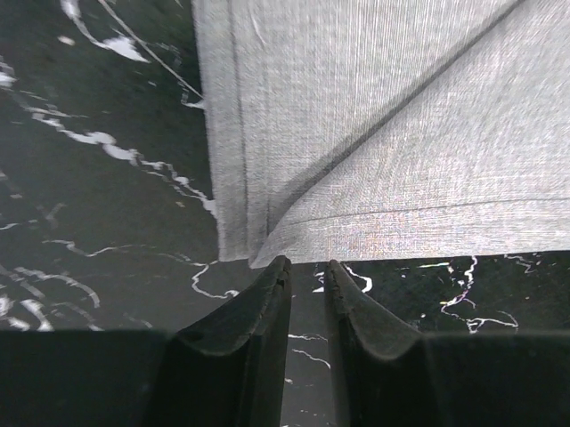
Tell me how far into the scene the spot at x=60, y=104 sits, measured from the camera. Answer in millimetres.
approximately 150 mm
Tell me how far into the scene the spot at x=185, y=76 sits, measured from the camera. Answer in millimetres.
approximately 149 mm
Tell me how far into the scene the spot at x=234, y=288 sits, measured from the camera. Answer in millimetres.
approximately 208 mm
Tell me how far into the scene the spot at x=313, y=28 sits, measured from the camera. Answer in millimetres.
approximately 141 mm
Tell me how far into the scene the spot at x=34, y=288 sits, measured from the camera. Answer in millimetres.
approximately 196 mm
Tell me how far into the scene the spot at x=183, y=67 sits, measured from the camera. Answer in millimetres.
approximately 147 mm
